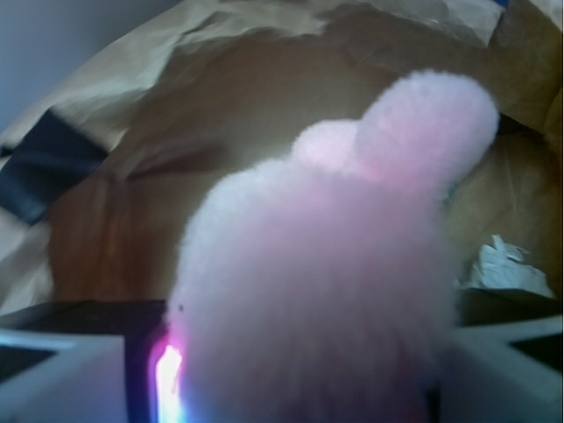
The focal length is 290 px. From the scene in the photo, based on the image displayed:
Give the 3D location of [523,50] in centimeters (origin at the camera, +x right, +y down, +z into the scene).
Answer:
(8.3, -5.4, 8.3)

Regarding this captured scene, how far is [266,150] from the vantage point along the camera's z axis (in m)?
0.17

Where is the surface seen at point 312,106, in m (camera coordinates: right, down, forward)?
(0.025, -0.062, 0.164)

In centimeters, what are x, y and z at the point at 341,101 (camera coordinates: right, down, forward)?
(4.2, -6.5, 16.3)

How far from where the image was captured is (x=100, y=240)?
180 mm

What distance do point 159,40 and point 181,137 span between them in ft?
0.29

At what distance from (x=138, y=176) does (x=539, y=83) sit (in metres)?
0.20

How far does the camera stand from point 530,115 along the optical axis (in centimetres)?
10.4

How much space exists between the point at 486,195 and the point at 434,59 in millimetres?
86

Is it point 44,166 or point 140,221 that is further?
point 140,221

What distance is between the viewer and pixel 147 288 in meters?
0.18

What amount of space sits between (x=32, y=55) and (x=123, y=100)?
0.19 m

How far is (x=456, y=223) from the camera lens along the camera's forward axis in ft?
0.51

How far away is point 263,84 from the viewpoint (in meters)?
0.15

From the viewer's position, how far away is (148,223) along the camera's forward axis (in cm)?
18.5

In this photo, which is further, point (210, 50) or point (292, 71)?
point (292, 71)

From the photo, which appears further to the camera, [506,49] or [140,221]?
[140,221]

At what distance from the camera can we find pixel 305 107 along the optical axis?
0.16 metres

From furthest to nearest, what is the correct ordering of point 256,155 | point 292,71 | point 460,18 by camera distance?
point 256,155 > point 292,71 > point 460,18

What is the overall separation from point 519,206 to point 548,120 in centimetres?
6.7

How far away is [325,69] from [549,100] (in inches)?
3.76

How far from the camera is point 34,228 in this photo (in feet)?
0.28

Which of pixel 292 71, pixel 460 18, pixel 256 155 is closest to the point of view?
pixel 460 18
